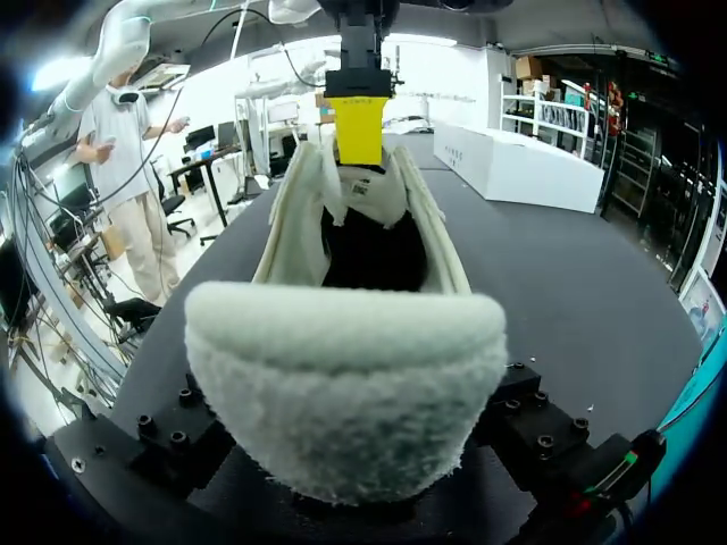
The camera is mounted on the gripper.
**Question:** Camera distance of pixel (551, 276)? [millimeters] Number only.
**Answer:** 186

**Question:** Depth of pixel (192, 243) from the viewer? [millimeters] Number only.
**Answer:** 1897

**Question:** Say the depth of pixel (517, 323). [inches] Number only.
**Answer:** 6

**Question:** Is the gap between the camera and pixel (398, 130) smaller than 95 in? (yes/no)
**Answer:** yes

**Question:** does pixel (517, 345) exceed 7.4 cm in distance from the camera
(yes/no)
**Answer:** yes

